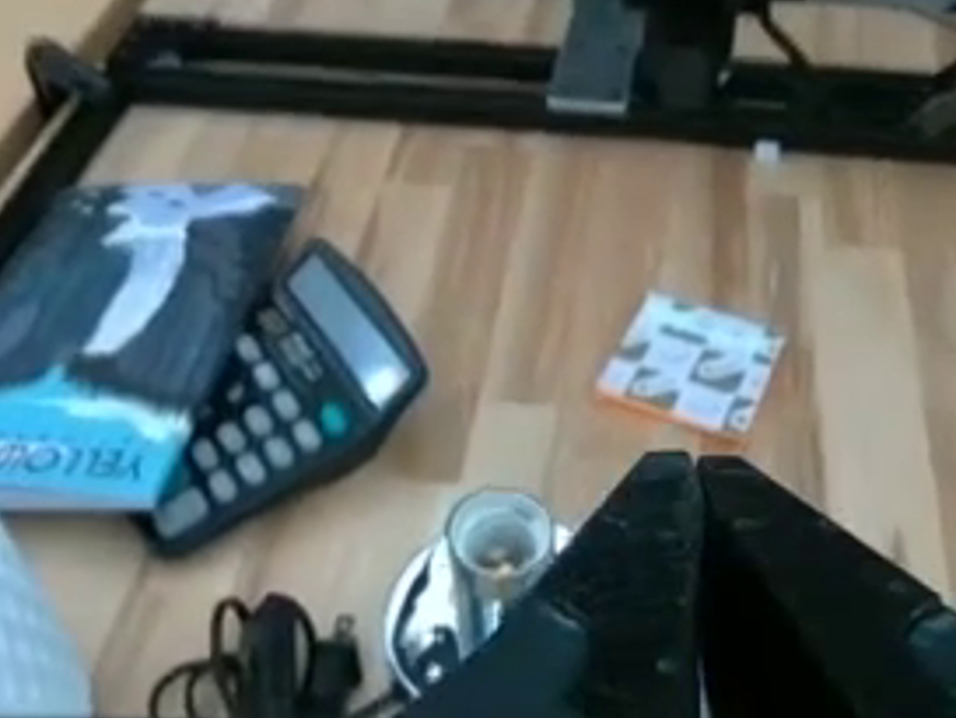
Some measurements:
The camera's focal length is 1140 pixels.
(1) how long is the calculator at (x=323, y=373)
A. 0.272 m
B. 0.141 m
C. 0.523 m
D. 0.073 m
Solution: B
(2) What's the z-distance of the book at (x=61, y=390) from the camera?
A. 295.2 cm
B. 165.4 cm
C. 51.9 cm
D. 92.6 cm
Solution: C
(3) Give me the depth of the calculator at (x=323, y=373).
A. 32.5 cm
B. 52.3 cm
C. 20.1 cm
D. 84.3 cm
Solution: B
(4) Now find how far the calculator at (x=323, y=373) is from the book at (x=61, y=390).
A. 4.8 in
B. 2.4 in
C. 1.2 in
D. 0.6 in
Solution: A
